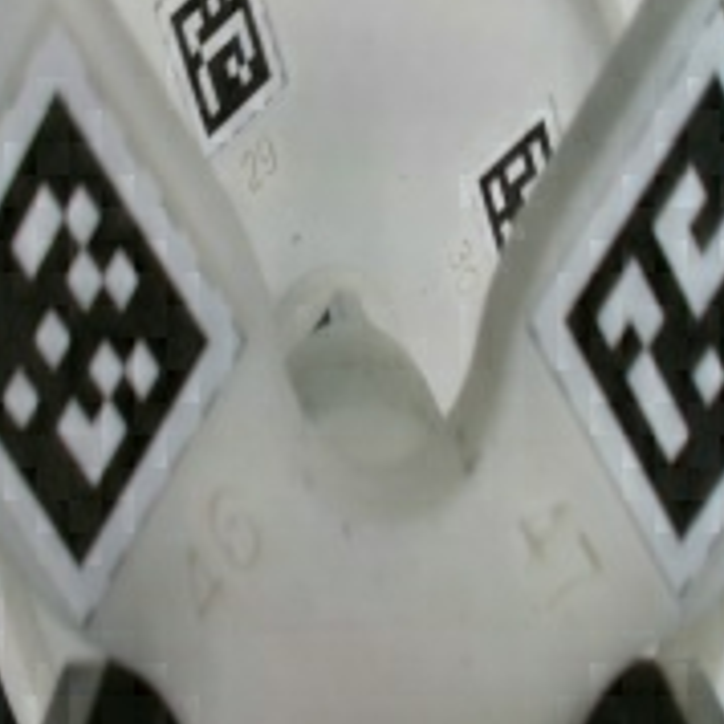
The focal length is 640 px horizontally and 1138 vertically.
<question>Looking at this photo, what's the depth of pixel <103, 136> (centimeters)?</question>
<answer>5.9 centimeters</answer>
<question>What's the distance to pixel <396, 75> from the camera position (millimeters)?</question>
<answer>179 millimeters</answer>
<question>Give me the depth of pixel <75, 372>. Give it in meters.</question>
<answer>0.063 meters</answer>
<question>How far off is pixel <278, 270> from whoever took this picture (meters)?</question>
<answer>0.182 meters</answer>
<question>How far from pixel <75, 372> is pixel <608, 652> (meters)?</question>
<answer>0.059 meters</answer>
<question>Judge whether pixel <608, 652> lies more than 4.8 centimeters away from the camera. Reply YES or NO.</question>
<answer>YES</answer>
